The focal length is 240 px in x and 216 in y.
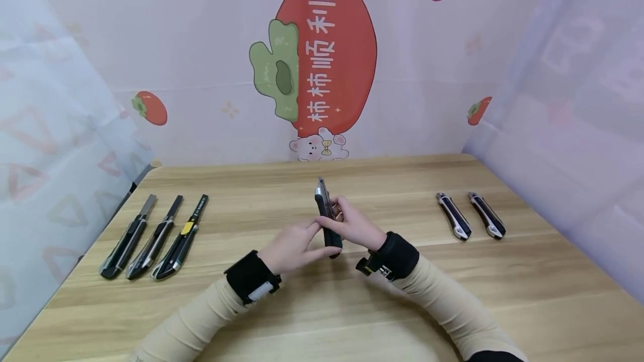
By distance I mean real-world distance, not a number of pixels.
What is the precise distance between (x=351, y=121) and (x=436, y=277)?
472 millimetres

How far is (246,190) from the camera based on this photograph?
626mm

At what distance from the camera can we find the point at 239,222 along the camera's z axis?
21.39 inches

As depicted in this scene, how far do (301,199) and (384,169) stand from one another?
0.281m

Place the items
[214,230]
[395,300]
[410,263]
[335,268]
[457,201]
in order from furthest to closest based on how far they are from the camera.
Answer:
[457,201] → [214,230] → [335,268] → [395,300] → [410,263]

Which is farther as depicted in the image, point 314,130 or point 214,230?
point 314,130

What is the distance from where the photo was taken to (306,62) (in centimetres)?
55.4

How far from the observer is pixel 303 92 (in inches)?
23.64

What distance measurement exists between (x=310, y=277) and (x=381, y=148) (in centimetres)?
46.7

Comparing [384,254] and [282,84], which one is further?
[282,84]

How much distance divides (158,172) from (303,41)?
21.28 inches

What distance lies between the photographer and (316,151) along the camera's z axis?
2.353 ft

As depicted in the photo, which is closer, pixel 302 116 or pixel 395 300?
pixel 395 300

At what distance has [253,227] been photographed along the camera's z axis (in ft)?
1.736

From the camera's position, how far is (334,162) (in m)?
0.724

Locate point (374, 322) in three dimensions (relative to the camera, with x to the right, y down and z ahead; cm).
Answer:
(7.3, 24.6, 36.9)

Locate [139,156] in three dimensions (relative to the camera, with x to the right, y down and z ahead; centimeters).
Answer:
(-57.5, -8.2, 72.2)

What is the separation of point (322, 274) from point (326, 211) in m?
0.134

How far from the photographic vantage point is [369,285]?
16.76 inches

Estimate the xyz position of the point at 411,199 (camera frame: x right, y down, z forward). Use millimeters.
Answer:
(212, 52, 603)

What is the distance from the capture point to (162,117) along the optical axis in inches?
22.76

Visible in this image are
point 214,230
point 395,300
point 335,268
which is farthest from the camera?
point 214,230

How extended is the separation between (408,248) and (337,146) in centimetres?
44.4
